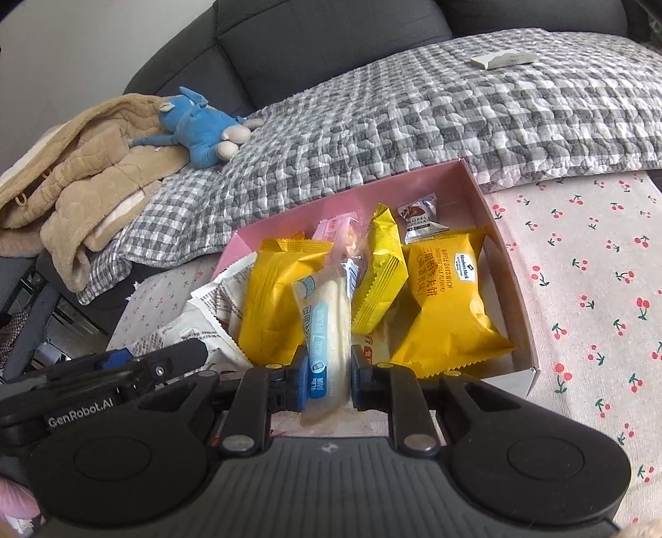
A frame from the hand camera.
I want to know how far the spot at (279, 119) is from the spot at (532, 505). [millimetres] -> 678 millimetres
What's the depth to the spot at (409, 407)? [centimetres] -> 7.1 centimetres from the camera.
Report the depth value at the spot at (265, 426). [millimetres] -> I'd say 63 millimetres.
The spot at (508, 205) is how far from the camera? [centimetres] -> It's roughly 23.9 centimetres from the lens.
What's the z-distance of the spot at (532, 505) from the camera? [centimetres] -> Approximately 3.2 centimetres.
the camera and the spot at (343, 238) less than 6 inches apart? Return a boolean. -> false
